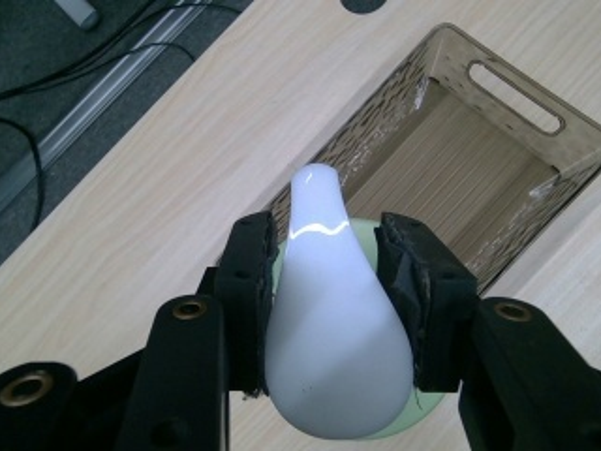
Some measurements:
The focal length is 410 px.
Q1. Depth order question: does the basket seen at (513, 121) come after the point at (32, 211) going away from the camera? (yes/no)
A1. no

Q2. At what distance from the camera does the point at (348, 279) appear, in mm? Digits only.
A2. 92

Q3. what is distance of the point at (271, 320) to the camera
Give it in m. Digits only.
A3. 0.088

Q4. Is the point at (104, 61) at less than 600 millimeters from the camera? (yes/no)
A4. no

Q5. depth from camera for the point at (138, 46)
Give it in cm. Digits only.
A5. 119.1

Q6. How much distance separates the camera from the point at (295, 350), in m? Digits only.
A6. 0.081

